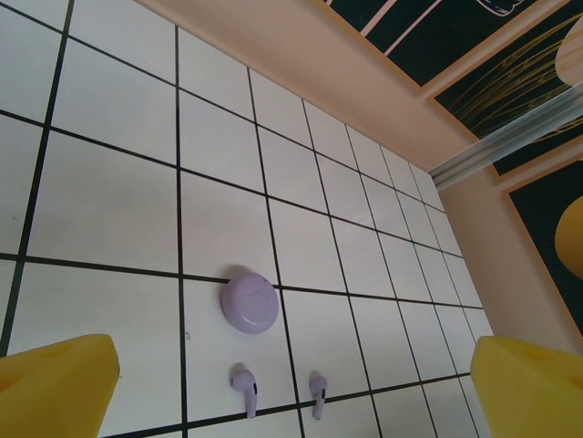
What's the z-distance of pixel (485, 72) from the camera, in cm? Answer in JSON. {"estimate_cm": 59.3}
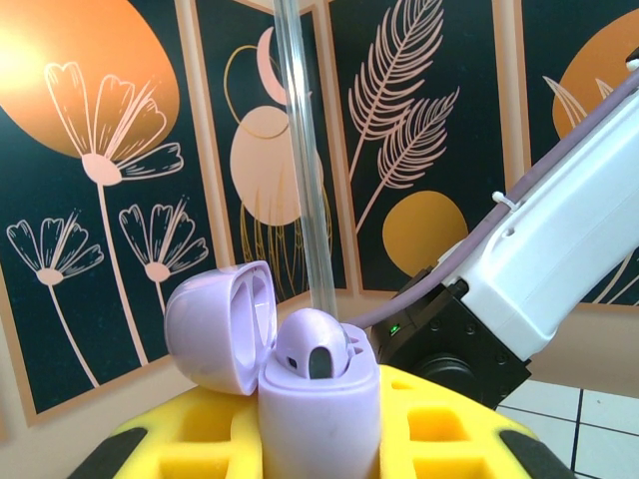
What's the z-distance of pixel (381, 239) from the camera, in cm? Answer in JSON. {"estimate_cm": 83.5}
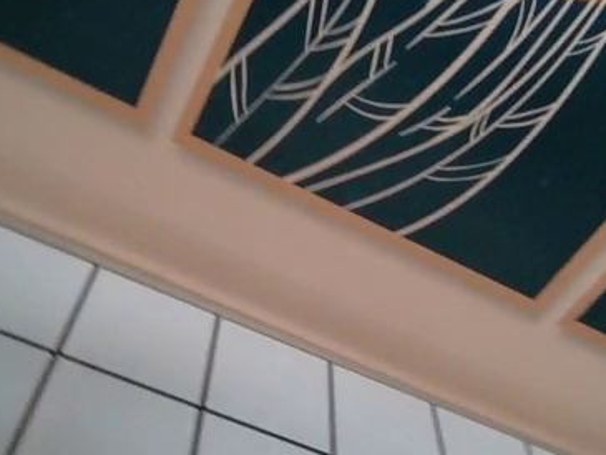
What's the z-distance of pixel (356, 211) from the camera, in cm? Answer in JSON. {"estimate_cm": 50.7}
